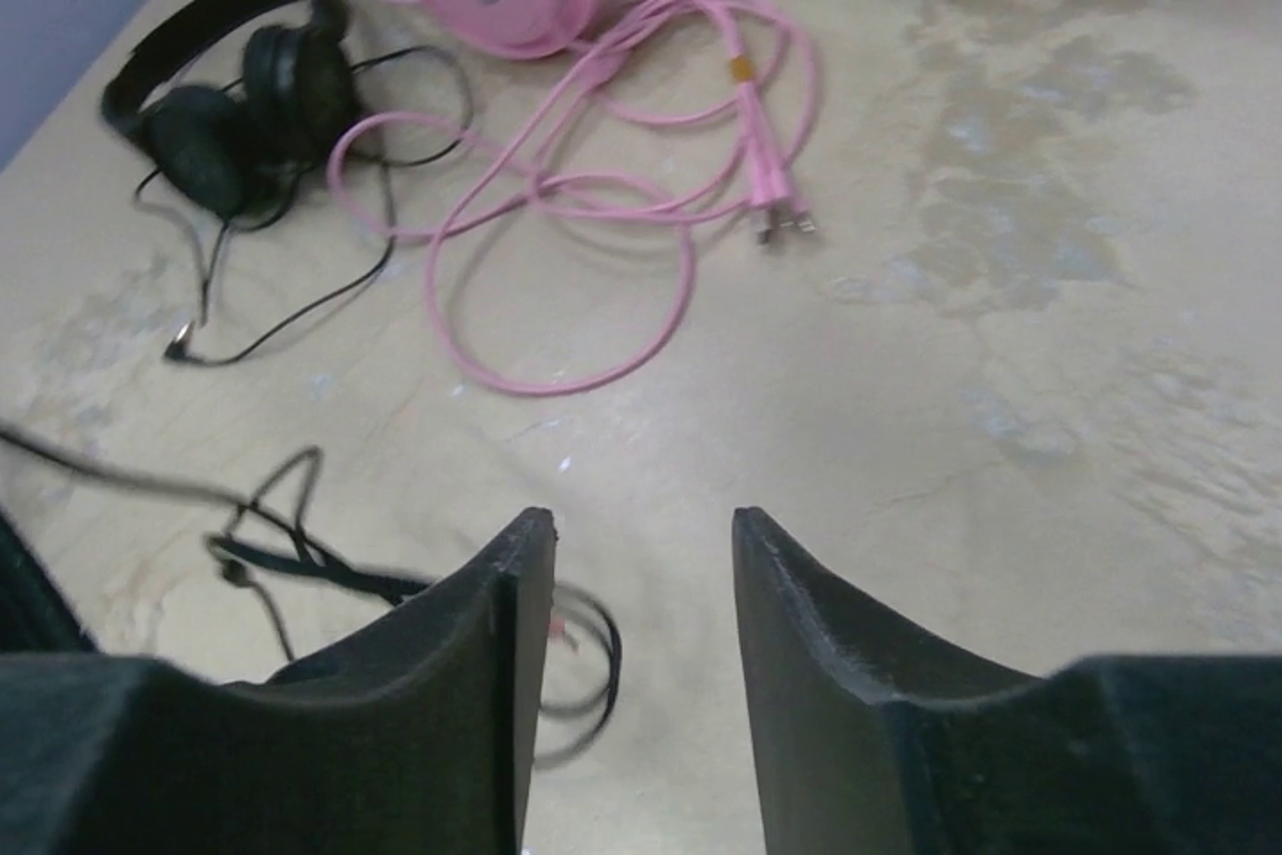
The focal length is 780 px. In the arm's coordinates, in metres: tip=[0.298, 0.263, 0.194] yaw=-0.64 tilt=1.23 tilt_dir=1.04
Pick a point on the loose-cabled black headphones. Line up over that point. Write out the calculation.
Loose-cabled black headphones: at (226, 144)
Going straight down, the gripper lands at: (777, 615)
Offset right in the picture ≈ -0.270 m
Offset up in the picture ≈ 0.244 m
Picture right, in the arm's axes = (cos(yaw), sin(yaw)) = (cos(-0.64), sin(-0.64)) = (0.802, -0.597)
Picture up, in the arm's axes = (-sin(yaw), cos(yaw)) = (0.597, 0.802)
Move = offset right × picture right + offset up × picture up = -0.270 × (0.802, -0.597) + 0.244 × (0.597, 0.802) = (-0.071, 0.357) m
Goal = tip + move = (0.298, 0.263) + (-0.071, 0.357) = (0.227, 0.620) m
Distance to move = √((-0.071)² + 0.357²) = 0.364 m
Lined up already (within 0.02 m)? 0.364 ≥ 0.02, so no
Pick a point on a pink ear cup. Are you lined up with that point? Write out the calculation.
Pink ear cup: at (544, 34)
Going straight down, the gripper lands at: (777, 615)
Offset right in the picture ≈ -0.099 m
Offset up in the picture ≈ 0.287 m
Picture right, in the arm's axes = (cos(yaw), sin(yaw)) = (cos(-0.64), sin(-0.64)) = (0.802, -0.597)
Picture up, in the arm's axes = (-sin(yaw), cos(yaw)) = (0.597, 0.802)
Move = offset right × picture right + offset up × picture up = -0.099 × (0.802, -0.597) + 0.287 × (0.597, 0.802) = (0.092, 0.289) m
Goal = tip + move = (0.298, 0.263) + (0.092, 0.289) = (0.390, 0.552) m
Distance to move = √(0.092² + 0.289²) = 0.303 m
Lined up (within 0.02 m)? 0.303 ≥ 0.02, so no
